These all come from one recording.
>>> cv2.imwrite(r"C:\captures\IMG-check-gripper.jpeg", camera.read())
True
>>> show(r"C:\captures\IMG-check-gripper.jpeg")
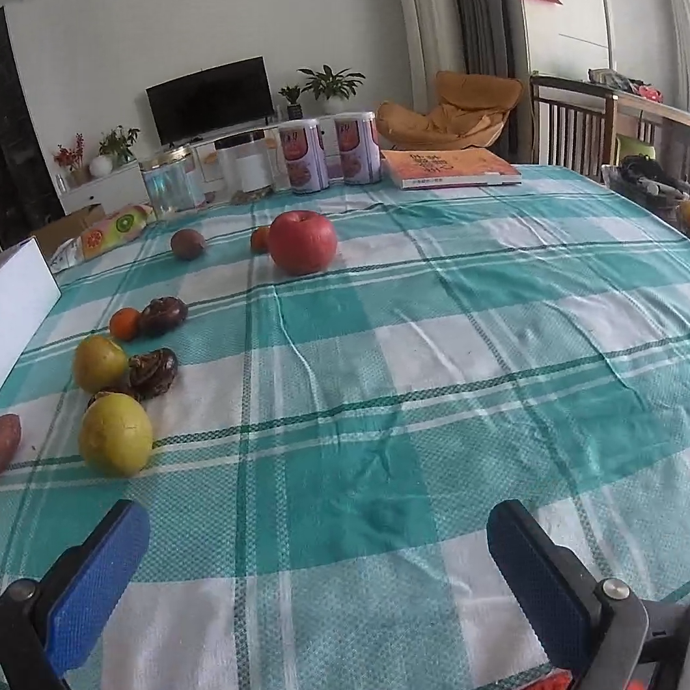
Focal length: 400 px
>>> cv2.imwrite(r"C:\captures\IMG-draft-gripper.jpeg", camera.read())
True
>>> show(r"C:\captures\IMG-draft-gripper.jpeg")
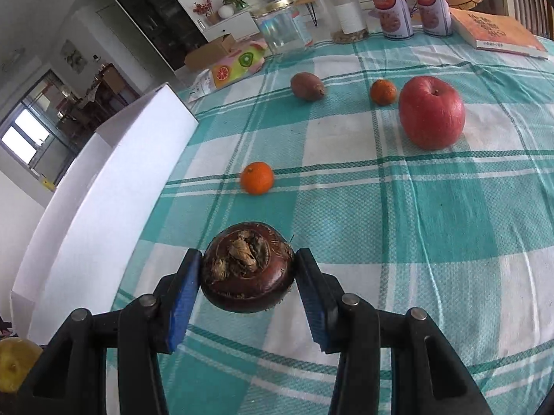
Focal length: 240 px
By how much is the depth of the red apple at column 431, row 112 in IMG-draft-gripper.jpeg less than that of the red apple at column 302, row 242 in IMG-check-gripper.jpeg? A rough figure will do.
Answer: 8 in
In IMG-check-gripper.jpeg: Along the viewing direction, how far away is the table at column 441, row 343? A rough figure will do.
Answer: 11 in
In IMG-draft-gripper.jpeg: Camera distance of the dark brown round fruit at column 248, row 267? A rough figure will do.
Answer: 4 in
